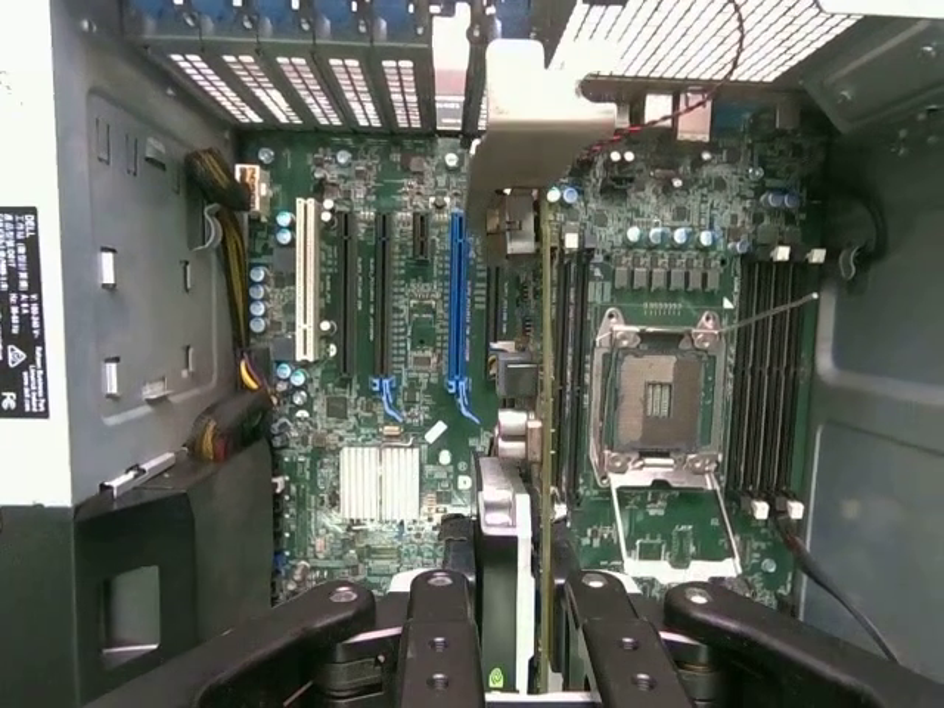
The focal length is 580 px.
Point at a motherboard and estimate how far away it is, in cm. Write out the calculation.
Pixel: (385, 313)
Opposite edges: (269, 351), (811, 357)
Span in pixels = sqrt((811 - 269)^2 + (357 - 351)^2) = 542 px
Actual span: about 30.6 cm
Distance from the camera = focal length * actual span / span in pixels = 580 * 30.6 / 542 = 32.7 cm
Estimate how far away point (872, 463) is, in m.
0.29
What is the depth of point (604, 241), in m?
0.32
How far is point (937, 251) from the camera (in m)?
0.26
